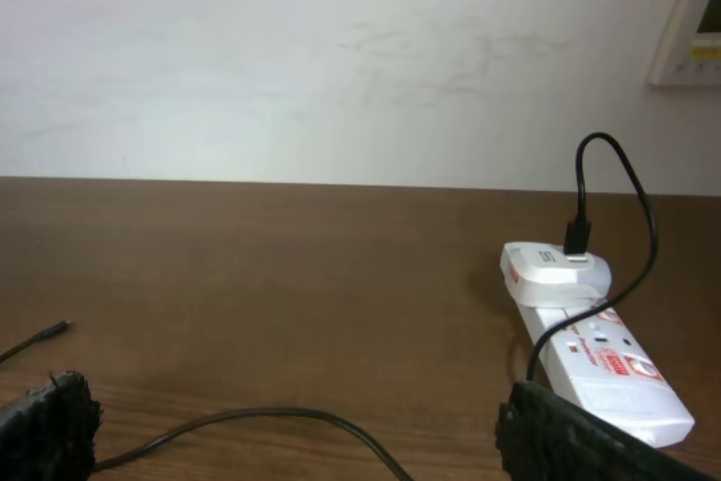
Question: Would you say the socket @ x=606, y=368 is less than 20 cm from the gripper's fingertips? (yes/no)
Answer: No.

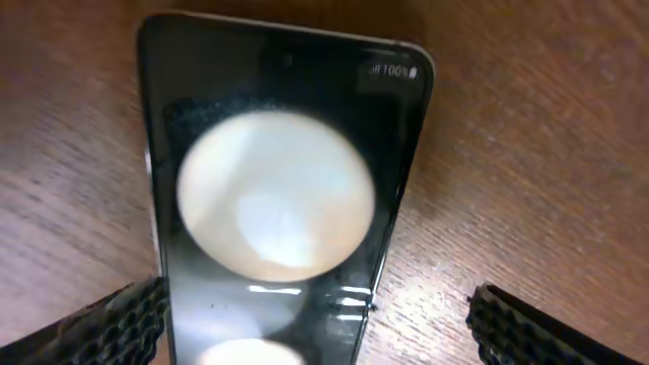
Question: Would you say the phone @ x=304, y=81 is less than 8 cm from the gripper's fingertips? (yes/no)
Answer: Yes.

